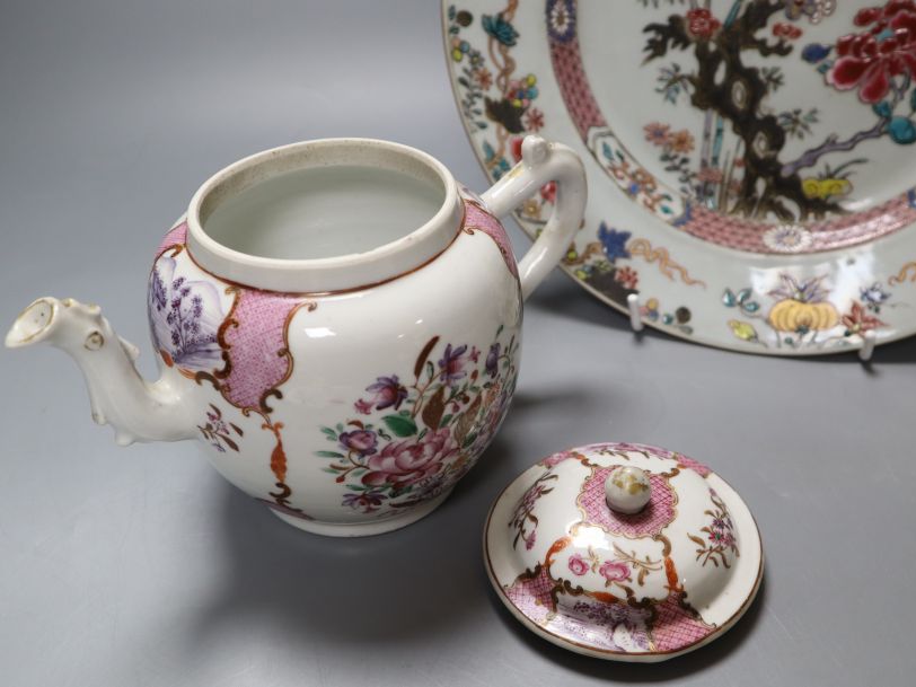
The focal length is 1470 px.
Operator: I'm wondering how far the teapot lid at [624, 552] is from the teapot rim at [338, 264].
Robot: Best guess: 13.8 centimetres.
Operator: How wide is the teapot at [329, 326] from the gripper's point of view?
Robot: I'd say 17.6 centimetres.
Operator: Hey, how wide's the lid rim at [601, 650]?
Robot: I'd say 10.3 centimetres.
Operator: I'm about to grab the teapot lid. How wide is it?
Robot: That'd be about 9.7 centimetres.
